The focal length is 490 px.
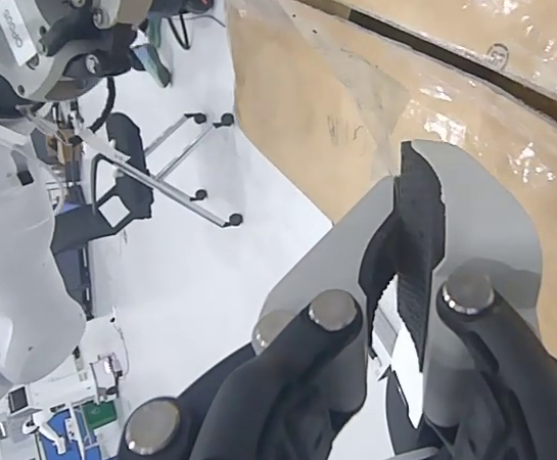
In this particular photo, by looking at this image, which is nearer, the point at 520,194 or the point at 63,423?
the point at 520,194

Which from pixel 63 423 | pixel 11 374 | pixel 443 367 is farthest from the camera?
pixel 63 423

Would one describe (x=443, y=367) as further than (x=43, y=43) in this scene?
No

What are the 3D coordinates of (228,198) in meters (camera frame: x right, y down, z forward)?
(-0.256, -0.156, 2.568)

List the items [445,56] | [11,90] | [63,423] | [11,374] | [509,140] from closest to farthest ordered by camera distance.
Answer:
[509,140] → [445,56] → [11,90] → [11,374] → [63,423]

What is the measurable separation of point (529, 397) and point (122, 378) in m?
6.214

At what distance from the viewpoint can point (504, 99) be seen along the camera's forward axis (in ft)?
0.484

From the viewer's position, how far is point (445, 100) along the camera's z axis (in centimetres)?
17.4

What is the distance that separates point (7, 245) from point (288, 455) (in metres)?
0.451

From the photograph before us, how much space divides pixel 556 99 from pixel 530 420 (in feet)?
0.360

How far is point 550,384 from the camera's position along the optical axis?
2.58 inches

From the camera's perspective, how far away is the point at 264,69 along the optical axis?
1.012ft

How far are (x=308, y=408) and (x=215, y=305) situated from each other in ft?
9.809

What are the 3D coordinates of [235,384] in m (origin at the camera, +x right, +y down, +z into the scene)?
(-0.006, 0.023, 0.079)

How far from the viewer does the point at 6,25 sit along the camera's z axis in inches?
11.29

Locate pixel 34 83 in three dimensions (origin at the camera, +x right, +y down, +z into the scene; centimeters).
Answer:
(-12.9, -7.9, 28.9)

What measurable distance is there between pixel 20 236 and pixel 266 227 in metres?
1.791

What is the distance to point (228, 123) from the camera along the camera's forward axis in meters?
2.372

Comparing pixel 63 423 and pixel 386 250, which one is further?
pixel 63 423

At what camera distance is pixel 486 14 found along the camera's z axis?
14.8cm

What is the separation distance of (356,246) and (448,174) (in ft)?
0.086

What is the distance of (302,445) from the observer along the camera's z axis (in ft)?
0.275

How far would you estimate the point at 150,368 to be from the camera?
4.604 m
